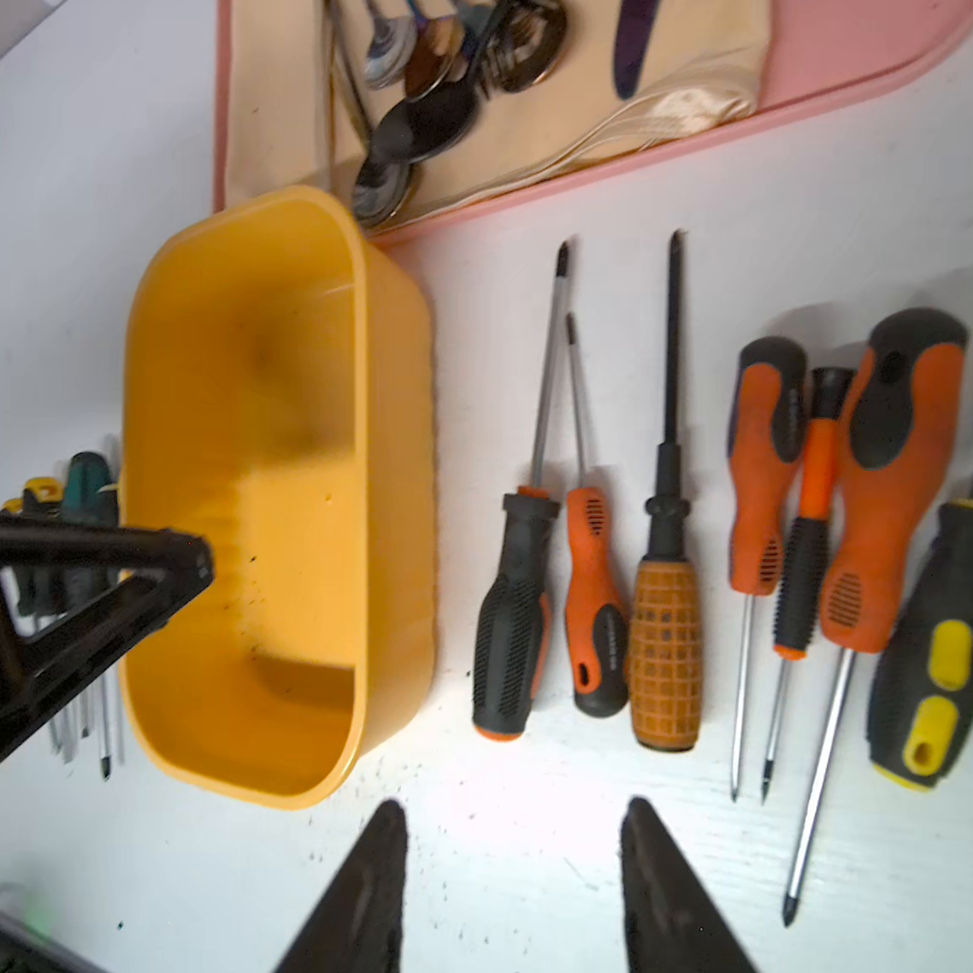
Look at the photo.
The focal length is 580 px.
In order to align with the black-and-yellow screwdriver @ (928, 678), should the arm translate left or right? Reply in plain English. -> Relative to my fingers, the black-and-yellow screwdriver @ (928, 678) is on my right.
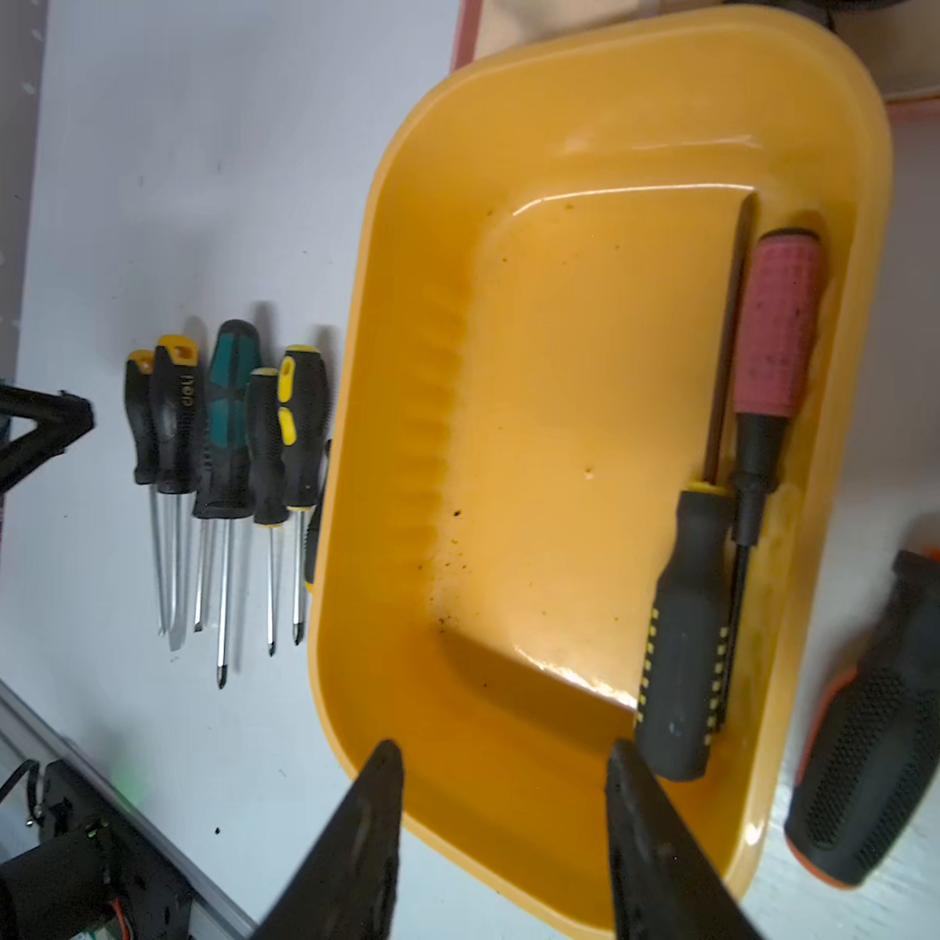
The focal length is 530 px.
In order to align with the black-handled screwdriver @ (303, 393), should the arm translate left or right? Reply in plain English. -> Relative to my fingers, the black-handled screwdriver @ (303, 393) is on my left.
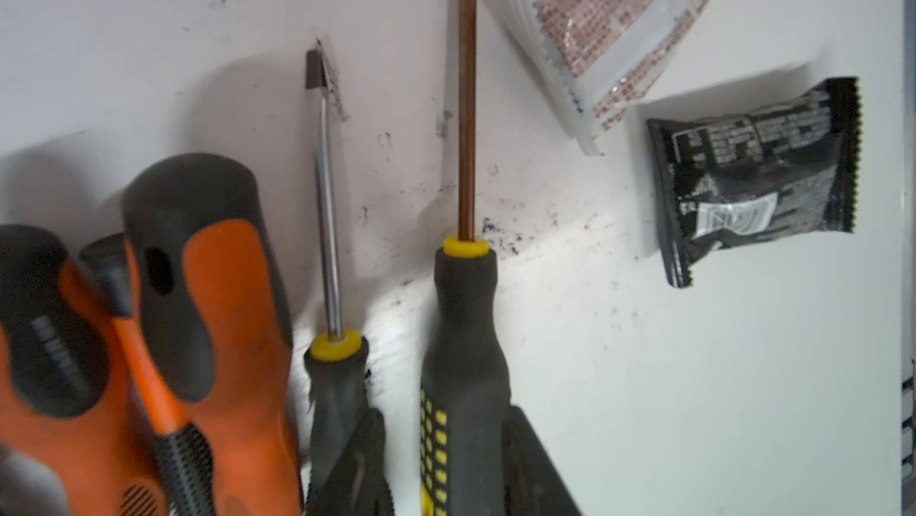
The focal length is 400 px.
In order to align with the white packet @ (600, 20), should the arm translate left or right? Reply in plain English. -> Relative to my fingers, the white packet @ (600, 20) is on my right.
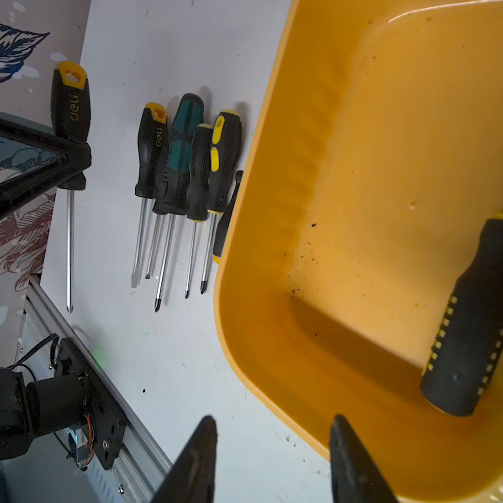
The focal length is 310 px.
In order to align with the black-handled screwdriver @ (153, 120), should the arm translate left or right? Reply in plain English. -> Relative to my fingers, the black-handled screwdriver @ (153, 120) is on my left.
